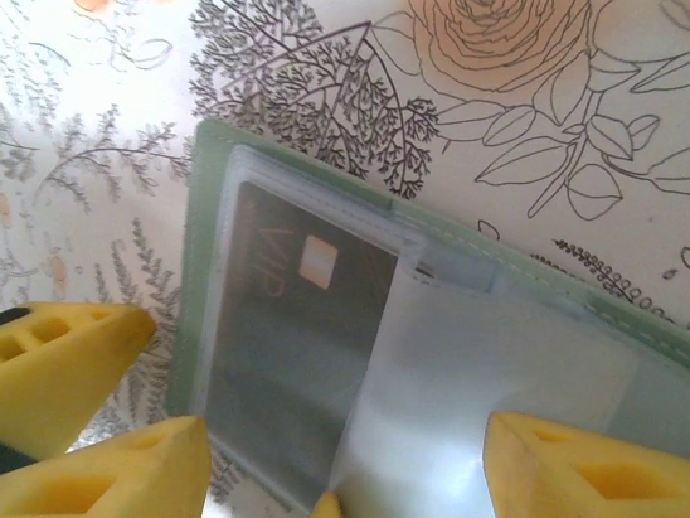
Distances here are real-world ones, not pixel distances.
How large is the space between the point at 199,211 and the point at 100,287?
8.4 centimetres

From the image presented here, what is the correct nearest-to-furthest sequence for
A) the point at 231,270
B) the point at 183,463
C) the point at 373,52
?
the point at 183,463, the point at 373,52, the point at 231,270

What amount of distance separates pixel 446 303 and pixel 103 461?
0.223ft

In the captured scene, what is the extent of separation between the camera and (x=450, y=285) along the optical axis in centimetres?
10.2

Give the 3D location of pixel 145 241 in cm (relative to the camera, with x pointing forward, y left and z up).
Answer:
(17.3, 7.1, 0.6)

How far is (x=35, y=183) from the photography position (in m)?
0.216

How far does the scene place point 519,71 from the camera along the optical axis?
0.091 meters

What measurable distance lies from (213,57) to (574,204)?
0.339 ft

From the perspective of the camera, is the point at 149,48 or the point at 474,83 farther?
the point at 149,48

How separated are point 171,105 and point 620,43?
0.123 meters

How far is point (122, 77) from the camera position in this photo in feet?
0.537

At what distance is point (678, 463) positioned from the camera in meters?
0.070

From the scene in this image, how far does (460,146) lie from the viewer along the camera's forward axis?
3.94 inches

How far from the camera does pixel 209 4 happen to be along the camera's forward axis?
134 millimetres

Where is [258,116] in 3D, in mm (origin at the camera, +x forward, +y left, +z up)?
(131, 23, 38)

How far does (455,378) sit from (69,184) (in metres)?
0.174

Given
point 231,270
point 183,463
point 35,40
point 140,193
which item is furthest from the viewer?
point 35,40

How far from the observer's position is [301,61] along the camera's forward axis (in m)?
0.119

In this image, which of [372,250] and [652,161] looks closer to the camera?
[652,161]

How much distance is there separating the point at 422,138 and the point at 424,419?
0.204ft

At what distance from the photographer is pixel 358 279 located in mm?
117

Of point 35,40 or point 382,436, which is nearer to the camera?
point 382,436

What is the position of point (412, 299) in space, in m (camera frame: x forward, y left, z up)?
(0.108, -0.015, -0.009)
